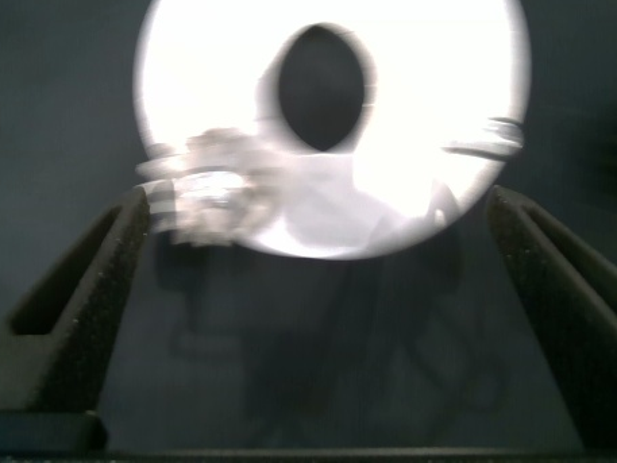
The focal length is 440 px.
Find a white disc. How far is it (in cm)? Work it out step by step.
Pixel: (374, 193)
Opposite edges: (138, 118), (521, 118)
Size in the image = 521 − 138 = 383 px
Actual size ≈ 15.1 cm
Depth = focal length × actual size / size in the image = 440 × 15.1 / 383 = 17.3 cm
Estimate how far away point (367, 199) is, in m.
0.173
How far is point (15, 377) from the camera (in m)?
0.069
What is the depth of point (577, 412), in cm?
8.7
